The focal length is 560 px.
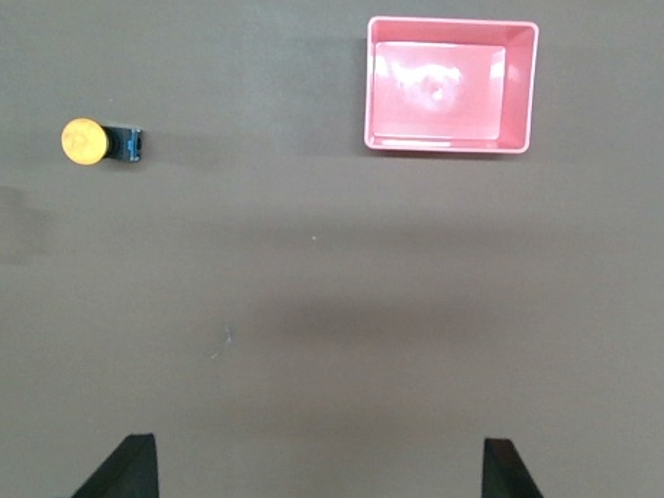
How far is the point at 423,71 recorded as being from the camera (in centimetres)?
53.4

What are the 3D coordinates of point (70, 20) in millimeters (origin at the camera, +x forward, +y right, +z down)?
(536, -247, -216)

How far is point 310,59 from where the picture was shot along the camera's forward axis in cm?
53.7

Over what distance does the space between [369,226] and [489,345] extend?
18.5cm

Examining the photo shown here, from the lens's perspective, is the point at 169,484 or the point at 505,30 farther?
the point at 169,484

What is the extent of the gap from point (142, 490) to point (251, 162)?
44.1 centimetres

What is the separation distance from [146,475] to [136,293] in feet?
1.539

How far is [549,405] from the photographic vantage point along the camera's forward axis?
60.3 cm

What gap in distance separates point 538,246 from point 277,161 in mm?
282

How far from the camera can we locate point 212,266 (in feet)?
1.908

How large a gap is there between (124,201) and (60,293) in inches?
4.77

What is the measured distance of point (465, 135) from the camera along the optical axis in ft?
1.788

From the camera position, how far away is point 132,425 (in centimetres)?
62.1

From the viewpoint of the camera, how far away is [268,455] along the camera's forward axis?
2.049ft

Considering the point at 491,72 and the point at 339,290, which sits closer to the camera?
the point at 491,72

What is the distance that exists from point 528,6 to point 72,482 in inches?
27.64

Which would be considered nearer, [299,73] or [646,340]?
[299,73]

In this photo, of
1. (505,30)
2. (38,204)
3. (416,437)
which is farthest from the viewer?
(416,437)

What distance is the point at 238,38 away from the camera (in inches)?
21.05

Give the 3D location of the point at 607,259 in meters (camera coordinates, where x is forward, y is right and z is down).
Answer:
(0.568, 0.290, 0.011)

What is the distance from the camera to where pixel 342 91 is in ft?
1.778

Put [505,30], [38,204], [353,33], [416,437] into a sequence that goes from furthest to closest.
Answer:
[416,437] > [38,204] > [353,33] > [505,30]

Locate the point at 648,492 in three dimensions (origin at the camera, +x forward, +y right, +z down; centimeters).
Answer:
(62.2, 37.0, 28.5)
